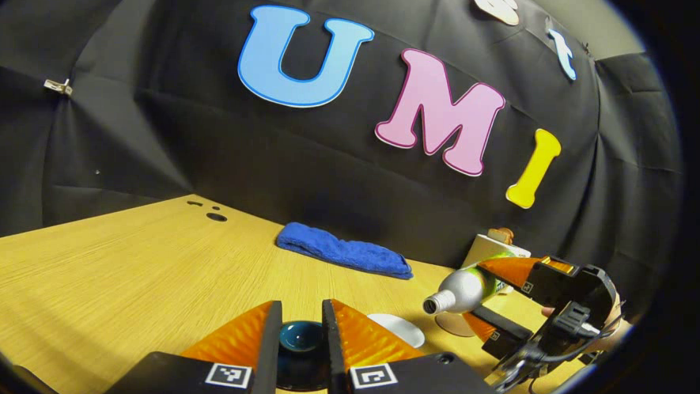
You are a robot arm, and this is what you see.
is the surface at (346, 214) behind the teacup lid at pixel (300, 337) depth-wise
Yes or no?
yes
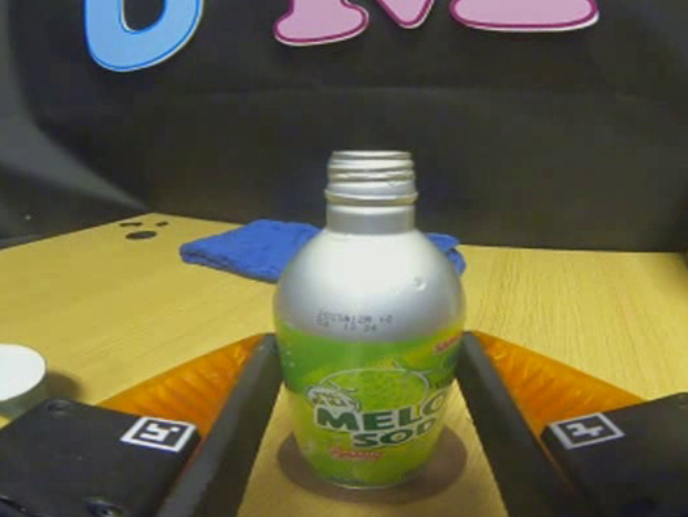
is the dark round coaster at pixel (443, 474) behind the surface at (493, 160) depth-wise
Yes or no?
no
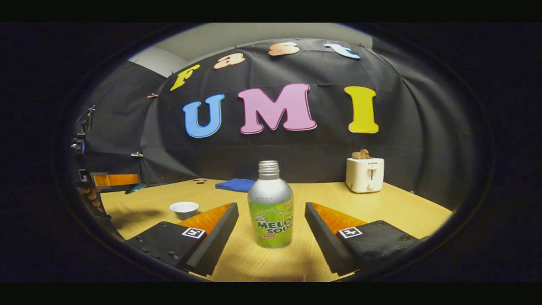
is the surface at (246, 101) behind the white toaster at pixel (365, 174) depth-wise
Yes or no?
yes
